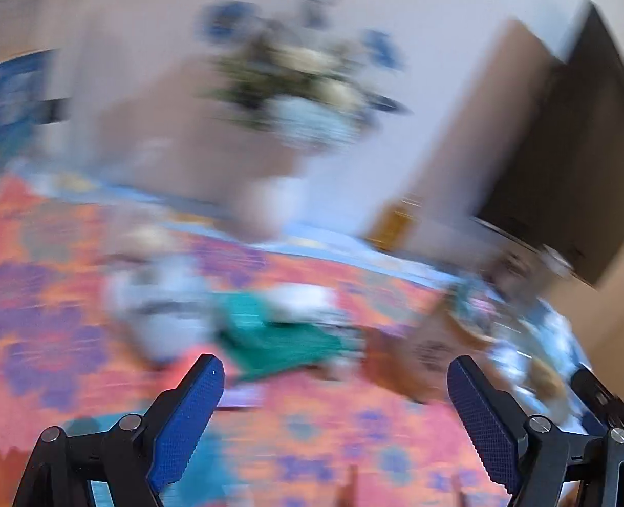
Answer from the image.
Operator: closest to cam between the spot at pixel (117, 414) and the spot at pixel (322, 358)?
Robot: the spot at pixel (117, 414)
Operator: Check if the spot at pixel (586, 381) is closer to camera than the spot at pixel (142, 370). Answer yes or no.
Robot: yes
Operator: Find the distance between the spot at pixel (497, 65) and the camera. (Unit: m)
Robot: approximately 0.430 meters
